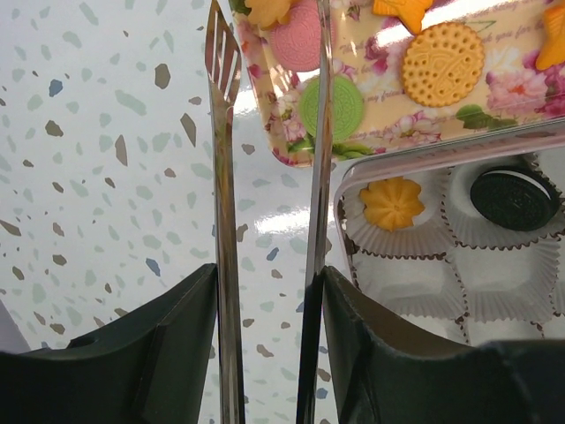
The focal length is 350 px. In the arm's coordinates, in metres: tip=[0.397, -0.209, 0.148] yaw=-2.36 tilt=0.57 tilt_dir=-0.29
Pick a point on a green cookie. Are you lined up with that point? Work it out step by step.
Green cookie: at (348, 108)
Going straight down, the gripper lands at: (325, 190)
Gap right in the picture ≈ 0.015 m
Gap up in the picture ≈ 0.062 m
Picture right, in the arm's axes = (cos(yaw), sin(yaw)) = (cos(-2.36), sin(-2.36)) = (-0.710, -0.704)
Picture up, in the arm's axes = (-sin(yaw), cos(yaw)) = (0.704, -0.710)
Move = gap right * picture right + gap up * picture up = 0.015 * (-0.710, -0.704) + 0.062 * (0.704, -0.710) = (0.033, -0.055) m
Goal = tip + move = (0.397, -0.209) + (0.033, -0.055) = (0.430, -0.264) m
Distance to move = sqrt(0.033^2 + (-0.055)^2) = 0.064 m
Lined up (within 0.02 m)? 0.064 >= 0.02, so no
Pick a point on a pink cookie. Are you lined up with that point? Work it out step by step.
Pink cookie: at (296, 40)
Going straight down, the gripper lands at: (325, 190)
Gap right in the picture ≈ -0.022 m
Gap up in the picture ≈ 0.105 m
Picture right, in the arm's axes = (cos(yaw), sin(yaw)) = (cos(-2.36), sin(-2.36)) = (-0.710, -0.704)
Picture up, in the arm's axes = (-sin(yaw), cos(yaw)) = (0.704, -0.710)
Move = gap right * picture right + gap up * picture up = -0.022 * (-0.710, -0.704) + 0.105 * (0.704, -0.710) = (0.090, -0.059) m
Goal = tip + move = (0.397, -0.209) + (0.090, -0.059) = (0.487, -0.268) m
Distance to move = sqrt(0.090^2 + (-0.059)^2) = 0.108 m
Lined up (within 0.02 m)? 0.108 >= 0.02, so no
